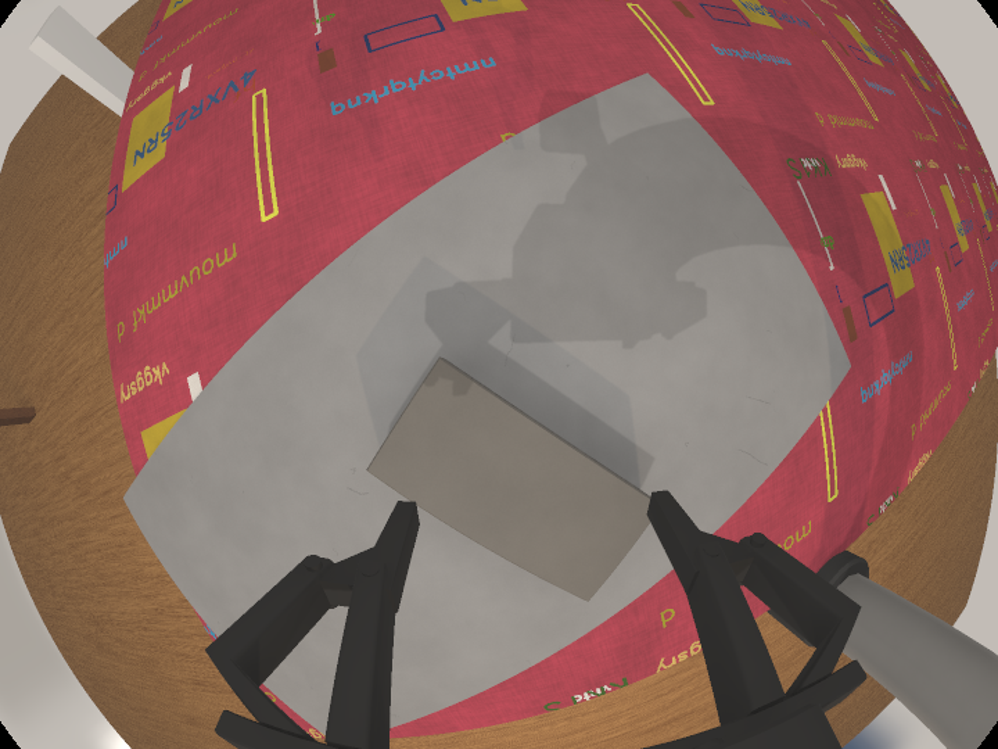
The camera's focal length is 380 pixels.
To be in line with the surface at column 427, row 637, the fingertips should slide 0.06 metres left.
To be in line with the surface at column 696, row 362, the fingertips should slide 0.10 metres right.
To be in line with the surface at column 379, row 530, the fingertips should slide 0.08 metres left.
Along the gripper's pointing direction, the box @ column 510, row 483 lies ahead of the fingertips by 0.05 metres.
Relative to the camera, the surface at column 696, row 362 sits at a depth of 0.20 metres.
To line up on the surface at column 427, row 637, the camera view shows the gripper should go down.
